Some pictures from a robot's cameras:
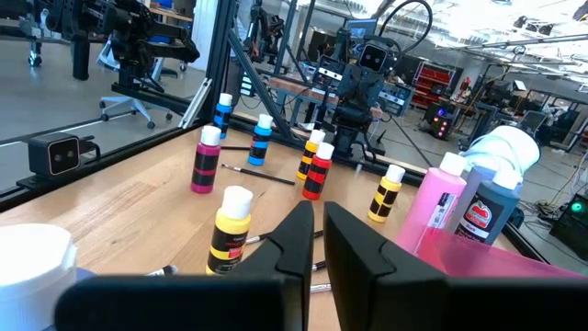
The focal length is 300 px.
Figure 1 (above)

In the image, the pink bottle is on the right.
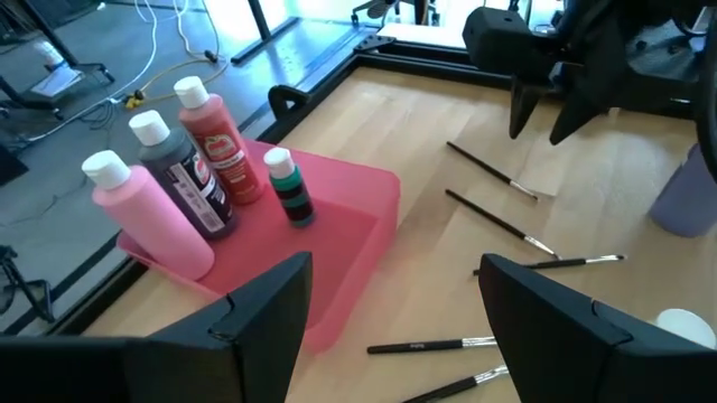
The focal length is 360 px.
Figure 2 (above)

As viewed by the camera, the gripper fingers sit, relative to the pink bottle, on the right.
